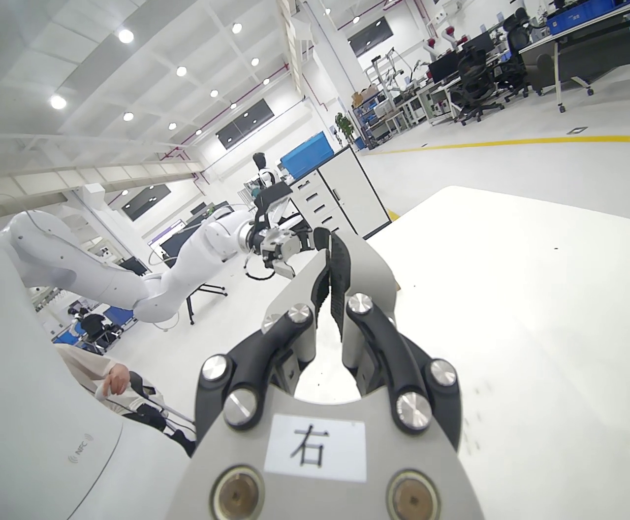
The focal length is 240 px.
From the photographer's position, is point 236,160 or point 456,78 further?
point 236,160

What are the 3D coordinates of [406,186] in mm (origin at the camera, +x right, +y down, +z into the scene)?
(1130, -839, 3015)

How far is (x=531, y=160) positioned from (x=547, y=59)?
5.656ft

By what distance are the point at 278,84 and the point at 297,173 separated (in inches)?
202.81

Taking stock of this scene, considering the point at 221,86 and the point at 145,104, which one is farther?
the point at 221,86

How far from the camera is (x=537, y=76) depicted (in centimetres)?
258.1

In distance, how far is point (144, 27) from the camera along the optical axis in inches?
98.56

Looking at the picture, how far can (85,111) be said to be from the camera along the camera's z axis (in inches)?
127.44

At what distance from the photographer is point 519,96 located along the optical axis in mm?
3187

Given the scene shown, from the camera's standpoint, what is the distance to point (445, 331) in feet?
1.100

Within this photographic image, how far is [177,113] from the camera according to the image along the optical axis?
4.963m

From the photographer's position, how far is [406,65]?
5.529 m

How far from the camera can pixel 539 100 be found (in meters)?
2.638

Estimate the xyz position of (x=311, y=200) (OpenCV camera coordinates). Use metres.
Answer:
(-0.063, -0.478, 2.187)

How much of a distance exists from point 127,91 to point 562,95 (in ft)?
19.476

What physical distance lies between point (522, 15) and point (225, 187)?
6.192m

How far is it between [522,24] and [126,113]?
20.262 ft

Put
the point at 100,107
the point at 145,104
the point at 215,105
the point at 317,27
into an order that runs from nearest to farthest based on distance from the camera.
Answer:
1. the point at 100,107
2. the point at 145,104
3. the point at 317,27
4. the point at 215,105

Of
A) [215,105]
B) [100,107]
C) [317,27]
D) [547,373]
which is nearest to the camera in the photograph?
[547,373]

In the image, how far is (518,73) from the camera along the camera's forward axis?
3.082 meters

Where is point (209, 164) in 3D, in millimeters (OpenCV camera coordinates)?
(-2885, -2327, 6121)

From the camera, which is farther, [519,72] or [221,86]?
[221,86]

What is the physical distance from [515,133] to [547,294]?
117.75 inches
